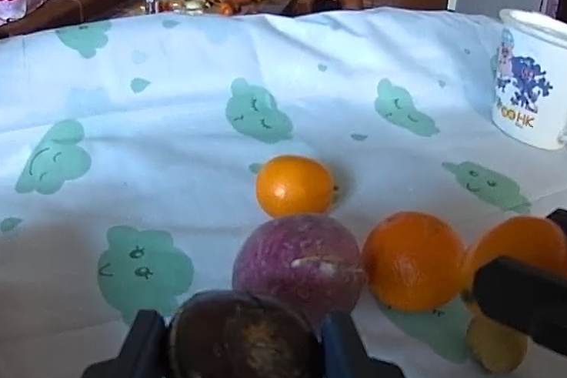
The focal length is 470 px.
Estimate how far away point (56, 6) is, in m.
2.353
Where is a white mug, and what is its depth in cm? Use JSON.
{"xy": [548, 68], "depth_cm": 28.8}
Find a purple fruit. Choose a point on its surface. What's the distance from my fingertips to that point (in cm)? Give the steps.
Where the fingertips would meet: pixel (242, 326), depth ≈ 13.1 cm
Purple fruit: pixel (305, 259), depth ≈ 15.7 cm
Forward = object depth − fingertip depth = 15.7 − 13.1 = 2.6 cm
Right of the fingertips ≈ 2.1 cm
Down from the fingertips ≈ -1.6 cm
Distance = √(forward² + right² + down²) = √(2.6² + 2.1² + (-1.6)²) = 3.7 cm
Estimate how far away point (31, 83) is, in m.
0.304
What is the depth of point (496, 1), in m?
2.905
